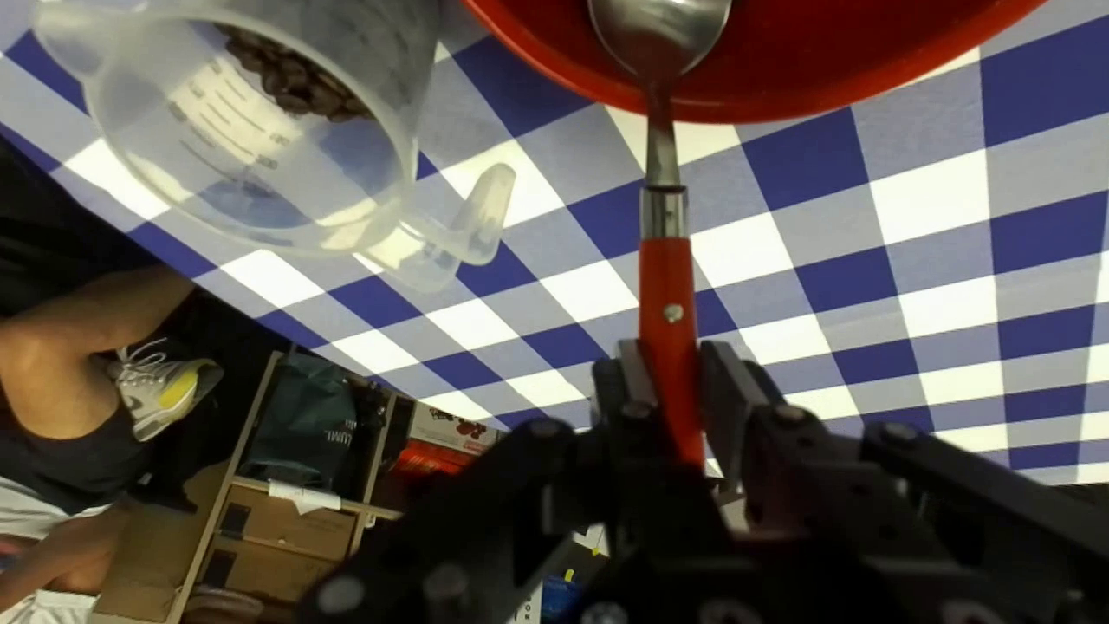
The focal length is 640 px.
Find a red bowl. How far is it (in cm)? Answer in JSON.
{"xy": [807, 55], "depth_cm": 18.3}
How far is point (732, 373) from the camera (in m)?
0.14
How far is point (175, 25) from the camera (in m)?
0.18
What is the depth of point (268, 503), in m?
1.52
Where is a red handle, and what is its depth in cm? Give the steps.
Location: (668, 321)
Opposite edges: (643, 354), (697, 351)
Size in pixels = sqrt((697 - 643)^2 + (354 - 351)^2) = 54 px
Physical size ≈ 1.3 cm
Depth = focal length * physical size / size in pixels = 640 * 1.3 / 54 = 15.4 cm
